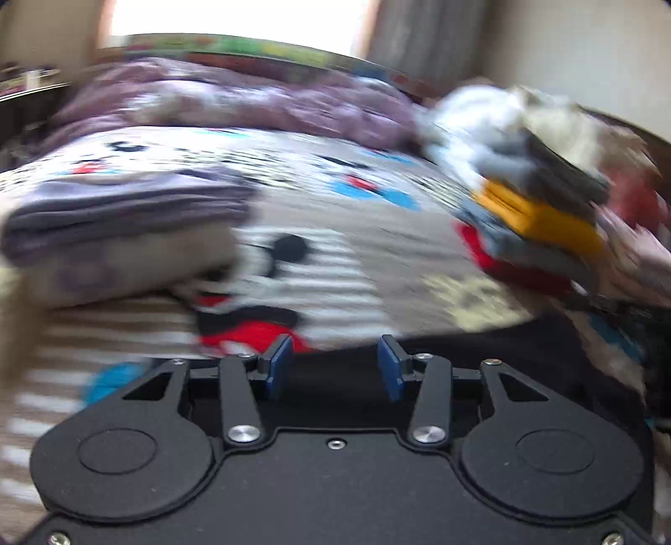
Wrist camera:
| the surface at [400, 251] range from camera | 41.8 cm |
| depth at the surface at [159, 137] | 75.2 cm |
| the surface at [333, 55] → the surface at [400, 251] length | 143.2 cm |
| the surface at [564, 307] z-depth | 40.2 cm |
